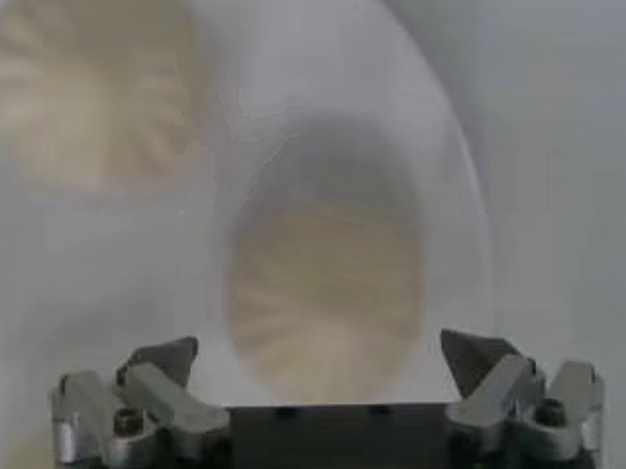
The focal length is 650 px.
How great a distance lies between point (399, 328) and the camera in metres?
0.290

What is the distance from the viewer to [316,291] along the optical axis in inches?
11.14

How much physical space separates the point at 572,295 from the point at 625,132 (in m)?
0.086

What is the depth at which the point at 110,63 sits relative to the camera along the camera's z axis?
0.834ft

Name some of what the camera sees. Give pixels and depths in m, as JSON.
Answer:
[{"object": "baozi", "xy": [330, 273], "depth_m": 0.283}]

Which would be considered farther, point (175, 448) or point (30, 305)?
point (30, 305)

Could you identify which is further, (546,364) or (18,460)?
(546,364)

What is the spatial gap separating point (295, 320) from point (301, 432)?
0.417 feet

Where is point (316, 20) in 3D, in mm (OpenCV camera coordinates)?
(1, -89, 265)

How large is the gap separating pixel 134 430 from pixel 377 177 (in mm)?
164

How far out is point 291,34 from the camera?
0.266 m

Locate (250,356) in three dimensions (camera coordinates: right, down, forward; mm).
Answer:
(-27, 52, 279)

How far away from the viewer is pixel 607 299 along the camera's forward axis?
326mm

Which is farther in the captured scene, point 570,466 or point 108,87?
point 108,87

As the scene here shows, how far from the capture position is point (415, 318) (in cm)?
29.0

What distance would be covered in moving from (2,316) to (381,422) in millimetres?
168

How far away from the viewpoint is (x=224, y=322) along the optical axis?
0.903 feet

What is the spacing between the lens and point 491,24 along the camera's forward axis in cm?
30.4
